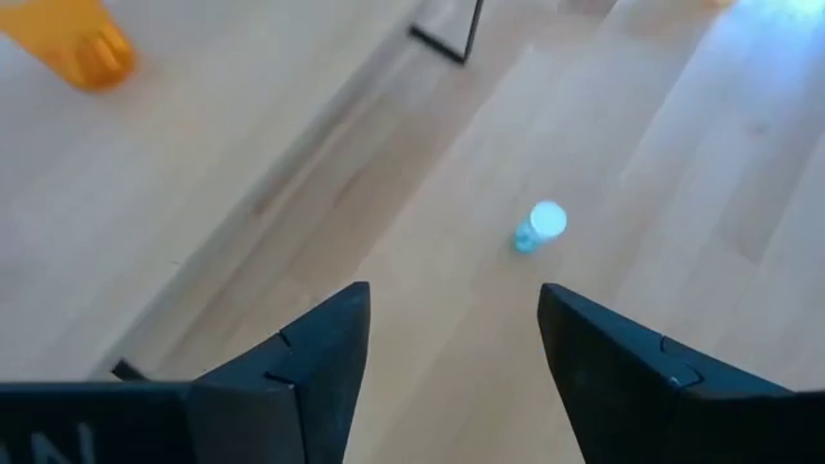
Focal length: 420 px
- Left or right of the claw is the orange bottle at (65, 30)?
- left
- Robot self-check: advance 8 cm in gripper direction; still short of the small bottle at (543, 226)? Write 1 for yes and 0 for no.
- 1
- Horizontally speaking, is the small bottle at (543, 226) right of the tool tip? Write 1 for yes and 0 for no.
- 1
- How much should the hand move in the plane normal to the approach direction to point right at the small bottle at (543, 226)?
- right: 8.0 cm, down: 4.1 cm
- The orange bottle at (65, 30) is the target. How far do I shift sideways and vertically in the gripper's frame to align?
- left: 17.5 cm, up: 8.0 cm
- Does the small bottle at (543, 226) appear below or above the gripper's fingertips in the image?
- above
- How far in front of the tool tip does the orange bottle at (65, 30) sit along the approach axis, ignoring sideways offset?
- 11.7 cm
